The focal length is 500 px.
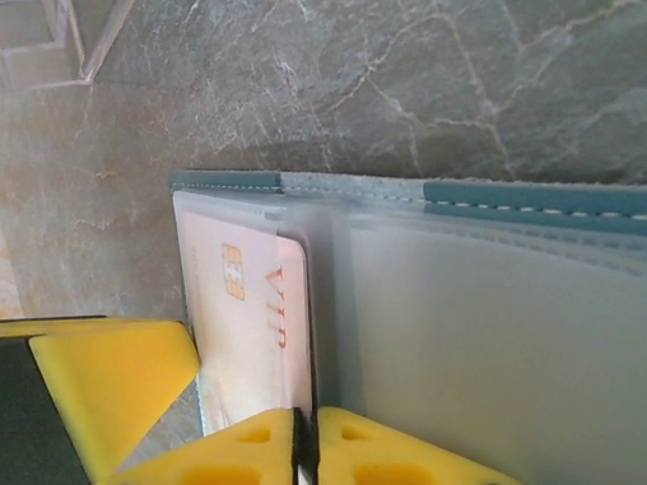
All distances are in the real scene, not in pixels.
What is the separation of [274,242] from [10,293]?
587 millimetres

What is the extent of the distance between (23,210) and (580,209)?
39.9 cm

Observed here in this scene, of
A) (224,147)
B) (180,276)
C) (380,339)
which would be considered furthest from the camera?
(180,276)

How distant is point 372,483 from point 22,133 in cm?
33.0

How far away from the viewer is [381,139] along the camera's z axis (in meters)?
0.085

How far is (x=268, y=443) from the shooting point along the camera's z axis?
7.4 cm

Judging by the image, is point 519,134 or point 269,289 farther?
point 269,289

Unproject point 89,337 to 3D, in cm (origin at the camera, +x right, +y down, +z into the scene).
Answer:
(-5.3, 2.2, 11.0)

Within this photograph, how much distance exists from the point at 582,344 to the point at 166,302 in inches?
5.93

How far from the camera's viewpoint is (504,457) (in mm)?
70

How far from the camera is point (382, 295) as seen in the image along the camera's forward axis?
0.083 metres

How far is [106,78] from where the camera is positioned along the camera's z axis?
0.177m

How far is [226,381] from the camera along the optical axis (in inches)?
4.92

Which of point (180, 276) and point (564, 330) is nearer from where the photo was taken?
point (564, 330)

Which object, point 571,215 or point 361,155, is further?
point 361,155

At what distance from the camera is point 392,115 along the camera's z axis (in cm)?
8.3

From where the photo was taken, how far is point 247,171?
0.385 feet

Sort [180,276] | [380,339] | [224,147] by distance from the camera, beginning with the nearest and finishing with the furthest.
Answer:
[380,339] < [224,147] < [180,276]

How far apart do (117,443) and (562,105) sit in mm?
108

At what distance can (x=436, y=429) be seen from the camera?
0.078m

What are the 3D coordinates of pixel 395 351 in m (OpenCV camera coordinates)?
(0.012, 0.018, 0.082)

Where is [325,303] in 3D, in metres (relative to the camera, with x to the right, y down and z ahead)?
(0.000, 0.011, 0.091)

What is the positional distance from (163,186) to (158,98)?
28 millimetres
